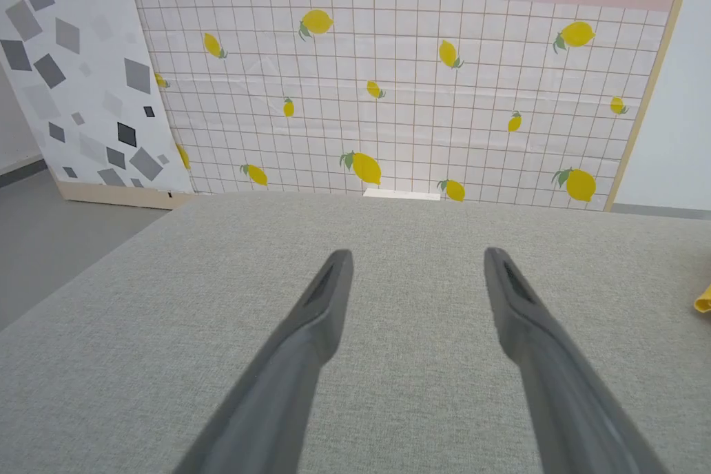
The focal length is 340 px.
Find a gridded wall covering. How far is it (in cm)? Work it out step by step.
Position in the image: (460, 98)
Edges: (165, 105), (639, 105)
Size in the image = 639 - 165 = 474 px
Actual size: about 122.4 cm
Distance = focal length * actual size / size in the image = 340 * 122.4 / 474 = 87.8 cm
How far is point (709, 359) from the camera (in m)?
0.22
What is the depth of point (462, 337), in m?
0.24
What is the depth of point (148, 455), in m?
0.17
